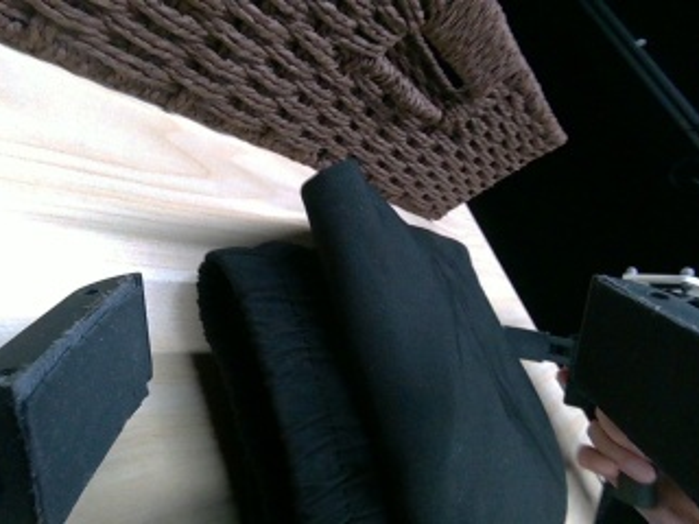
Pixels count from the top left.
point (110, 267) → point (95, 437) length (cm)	8
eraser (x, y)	No eraser in this image
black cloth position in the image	(383, 361)
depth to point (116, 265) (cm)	14
